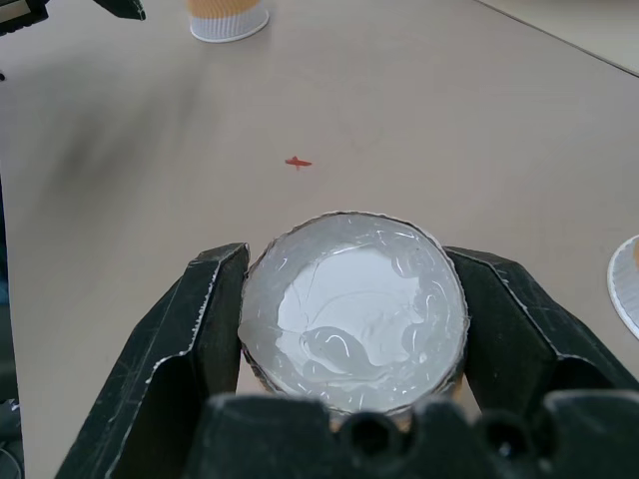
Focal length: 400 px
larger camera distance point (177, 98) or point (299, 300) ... point (177, 98)
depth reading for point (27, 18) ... 234 millimeters
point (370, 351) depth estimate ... 81 millimeters
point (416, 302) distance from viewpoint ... 84 millimeters
